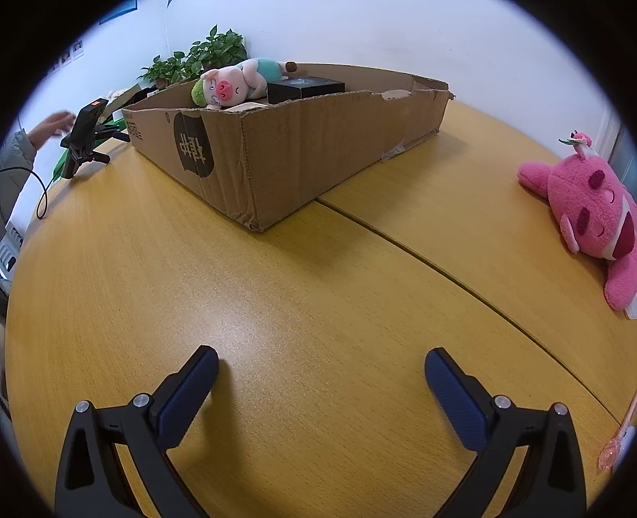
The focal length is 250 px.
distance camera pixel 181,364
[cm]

10.3 centimetres

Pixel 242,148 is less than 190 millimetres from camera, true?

Yes

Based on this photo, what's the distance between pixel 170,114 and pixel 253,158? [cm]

9.8 centimetres

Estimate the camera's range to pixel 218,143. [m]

0.115 metres

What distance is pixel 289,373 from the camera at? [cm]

10.3 centimetres

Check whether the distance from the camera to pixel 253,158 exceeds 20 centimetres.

No

